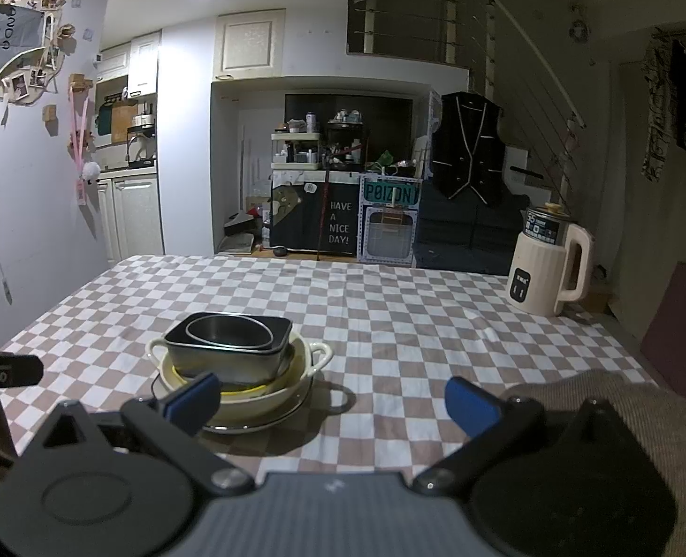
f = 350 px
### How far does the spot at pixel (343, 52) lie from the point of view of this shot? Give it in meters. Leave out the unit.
1.84

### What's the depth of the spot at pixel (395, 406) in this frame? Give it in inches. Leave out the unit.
16

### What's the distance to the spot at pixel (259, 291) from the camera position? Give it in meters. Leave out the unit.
0.70

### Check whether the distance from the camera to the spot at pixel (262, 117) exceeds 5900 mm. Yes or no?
No.

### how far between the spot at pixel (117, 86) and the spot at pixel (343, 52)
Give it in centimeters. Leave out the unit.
200

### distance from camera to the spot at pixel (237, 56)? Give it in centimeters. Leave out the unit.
185

